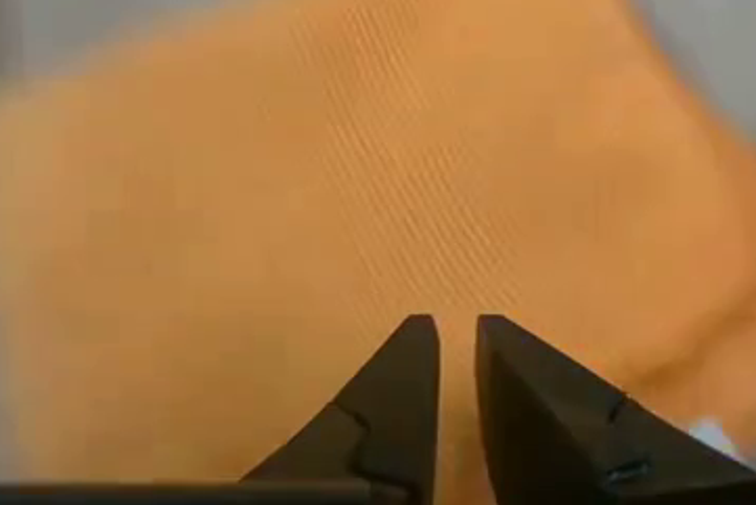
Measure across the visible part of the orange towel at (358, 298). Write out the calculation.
Actual size ≈ 17.2 cm
Edge pixels: (15, 428), (752, 150)
Size in pixels = √((752 - 15)² + (428 - 150)²) = 788 px
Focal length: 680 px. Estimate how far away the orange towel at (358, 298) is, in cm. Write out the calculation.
Distance = focal length · actual size / size in pixels = 680 · 17.2 / 788 = 14.8 cm
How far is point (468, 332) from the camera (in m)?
0.14
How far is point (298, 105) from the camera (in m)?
0.16
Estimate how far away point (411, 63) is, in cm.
16.7
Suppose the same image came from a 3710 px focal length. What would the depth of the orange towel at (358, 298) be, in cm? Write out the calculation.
Distance = focal length · actual size / size in pixels = 3710 · 17.2 / 788 = 81.0 cm
